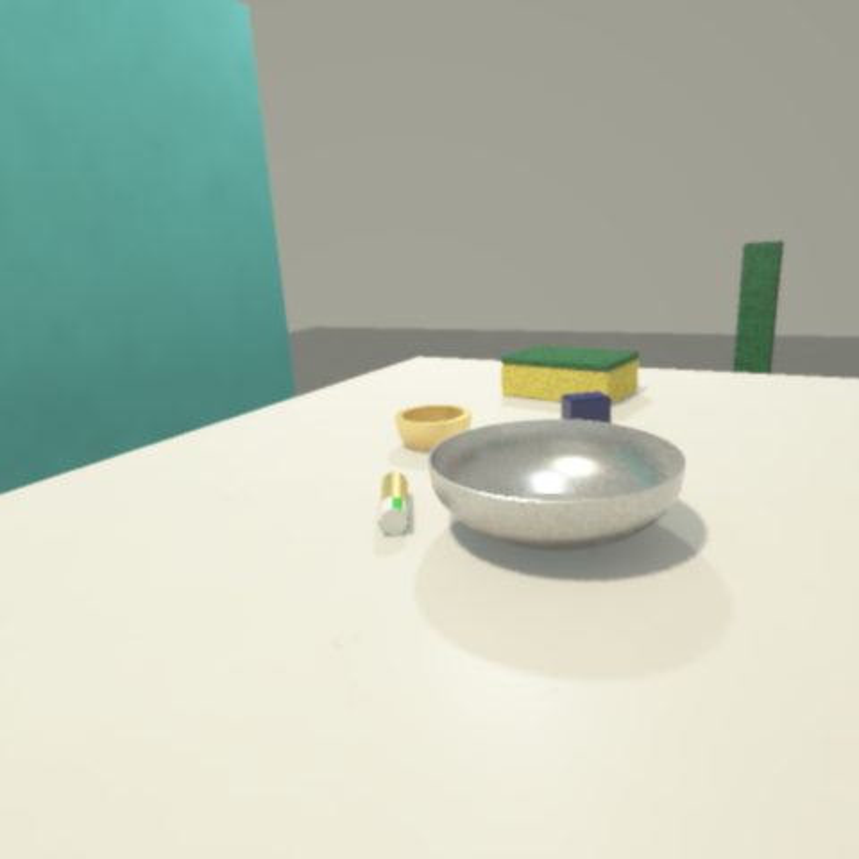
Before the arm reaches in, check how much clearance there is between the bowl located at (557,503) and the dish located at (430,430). 6.3 centimeters.
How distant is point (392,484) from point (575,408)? 16.3 centimeters.
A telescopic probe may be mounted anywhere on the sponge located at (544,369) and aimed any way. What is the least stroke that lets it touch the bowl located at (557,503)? 15.6 centimeters.
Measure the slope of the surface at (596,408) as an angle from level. 88°.
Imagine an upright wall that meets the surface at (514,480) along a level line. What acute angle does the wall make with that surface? 58°.
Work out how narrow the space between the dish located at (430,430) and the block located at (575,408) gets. 6.7 centimeters.
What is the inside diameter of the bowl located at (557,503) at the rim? 11.1 centimeters.
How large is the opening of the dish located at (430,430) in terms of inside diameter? 4.2 centimeters.
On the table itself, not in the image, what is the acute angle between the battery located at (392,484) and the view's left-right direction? 87°.
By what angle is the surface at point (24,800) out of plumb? 90°.
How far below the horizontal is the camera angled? 17°.
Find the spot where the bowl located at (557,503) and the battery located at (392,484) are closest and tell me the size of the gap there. 1.7 centimeters.
